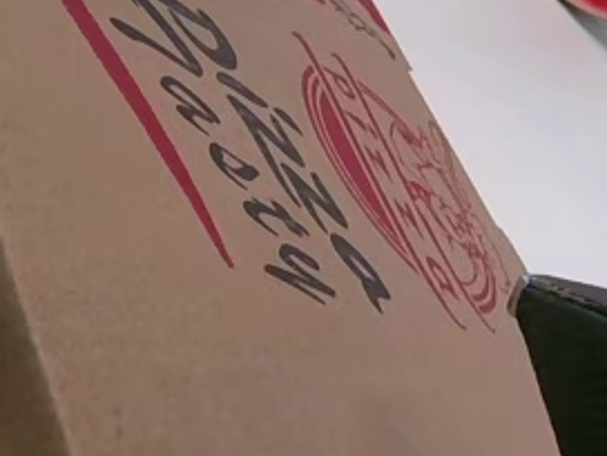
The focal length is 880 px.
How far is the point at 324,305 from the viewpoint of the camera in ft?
0.470

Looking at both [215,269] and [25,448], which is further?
[215,269]

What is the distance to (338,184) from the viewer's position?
7.04 inches

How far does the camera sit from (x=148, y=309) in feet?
0.328

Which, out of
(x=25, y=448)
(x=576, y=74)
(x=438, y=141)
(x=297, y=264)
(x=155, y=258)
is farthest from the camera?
(x=576, y=74)

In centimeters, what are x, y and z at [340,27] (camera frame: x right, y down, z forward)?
(0.9, -5.4, 24.1)

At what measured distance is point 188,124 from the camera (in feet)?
0.463

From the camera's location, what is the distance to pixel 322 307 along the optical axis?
0.142m

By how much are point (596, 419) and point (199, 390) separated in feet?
0.137

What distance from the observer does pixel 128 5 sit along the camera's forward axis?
0.489 ft

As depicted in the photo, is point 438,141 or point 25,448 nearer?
point 25,448

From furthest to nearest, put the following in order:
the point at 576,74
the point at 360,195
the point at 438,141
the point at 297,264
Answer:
the point at 576,74 > the point at 438,141 > the point at 360,195 > the point at 297,264

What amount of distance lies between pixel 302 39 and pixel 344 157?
0.128 ft

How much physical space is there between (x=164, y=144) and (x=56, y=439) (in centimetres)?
5.8

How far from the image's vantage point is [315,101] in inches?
7.70

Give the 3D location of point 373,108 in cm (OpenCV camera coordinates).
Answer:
(1.7, -3.0, 22.5)

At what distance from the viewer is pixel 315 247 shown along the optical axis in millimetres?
153

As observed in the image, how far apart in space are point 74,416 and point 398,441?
0.065m

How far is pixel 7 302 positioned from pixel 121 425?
1.7cm

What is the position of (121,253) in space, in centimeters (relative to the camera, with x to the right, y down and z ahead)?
(-2.2, 0.3, 10.2)

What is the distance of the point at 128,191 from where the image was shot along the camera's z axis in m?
0.110

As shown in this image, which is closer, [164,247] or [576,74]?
[164,247]
